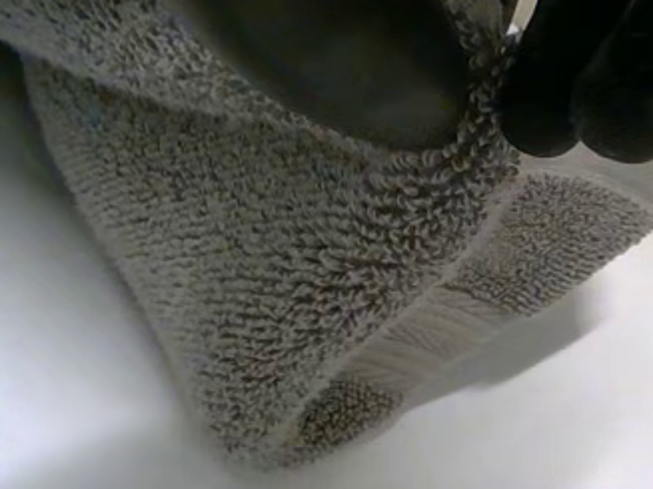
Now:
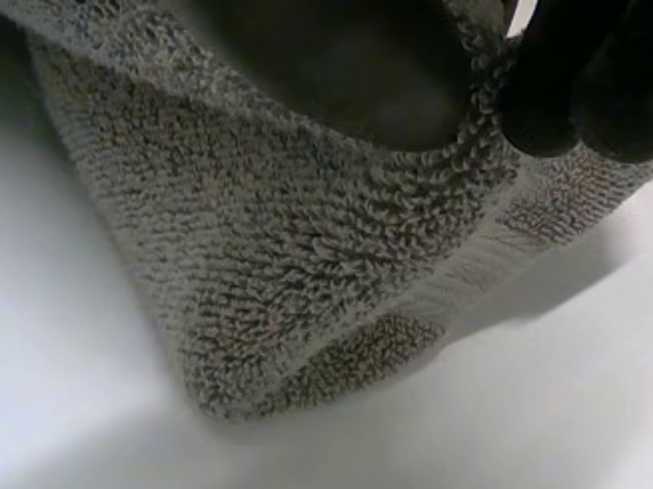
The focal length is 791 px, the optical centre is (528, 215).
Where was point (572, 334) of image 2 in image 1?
[537, 402]
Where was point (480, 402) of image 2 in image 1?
[438, 473]
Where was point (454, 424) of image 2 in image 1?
out of view
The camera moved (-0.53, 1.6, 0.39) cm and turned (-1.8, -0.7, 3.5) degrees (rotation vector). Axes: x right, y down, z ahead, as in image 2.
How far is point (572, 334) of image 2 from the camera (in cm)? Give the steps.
In image 1: (537, 402)
Lens distortion: small
With the camera's turn undone = (537, 402) rotated by (1.8, 0.7, -3.5) degrees = (557, 375)
Disparity in y = 375 - 334 = 41 px
Pixels from centre = 375 - 215 = 160 px
Depth = (focal length * move down - pixels from centre * move ahead) / disparity = (791 * 1.6 - 160 * 0.39) / 41 = (1265.6 - 62.4) / 41 = 1203.2 / 41 = 29.3 cm
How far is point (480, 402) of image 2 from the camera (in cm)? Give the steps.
In image 1: (438, 473)
Lens distortion: small
With the camera's turn undone = (438, 473) rotated by (1.8, 0.7, -3.5) degrees = (464, 450)
Disparity in y = 450 - 402 = 48 px
Pixels from centre = 450 - 215 = 235 px
Depth = (focal length * move down - pixels from centre * move ahead) / disparity = (791 * 1.6 - 235 * 0.39) / 48 = (1265.6 - 91.65) / 48 = 1173.95 / 48 = 24.5 cm
